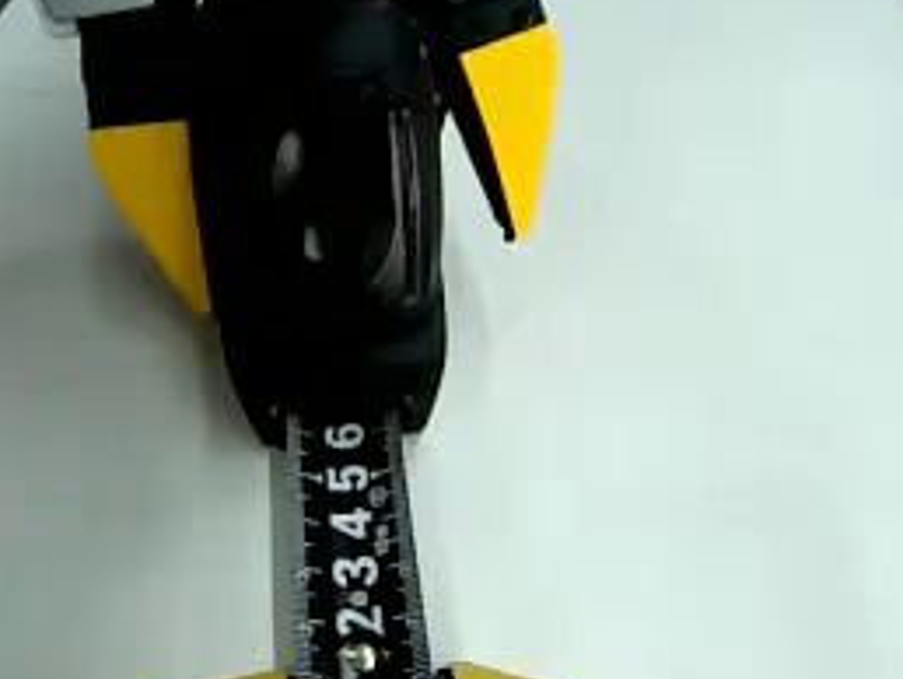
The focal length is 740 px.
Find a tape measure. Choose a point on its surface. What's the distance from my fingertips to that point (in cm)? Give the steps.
Where the fingertips would meet: pixel (390, 644), depth: about 12.5 cm
Tape measure: pixel (355, 589), depth: about 12.8 cm
Ahead = object depth - fingertip depth = 12.8 - 12.5 = 0.3 cm
Right of the fingertips: about -0.6 cm
Down from the fingertips: about -1.0 cm
Total distance = sqrt(ahead^2 + right^2 + down^2) = sqrt(0.3^2 + (-0.6)^2 + (-1.0)^2) = 1.2 cm
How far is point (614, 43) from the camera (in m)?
0.28
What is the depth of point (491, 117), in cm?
14.8
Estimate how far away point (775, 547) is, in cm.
14.0
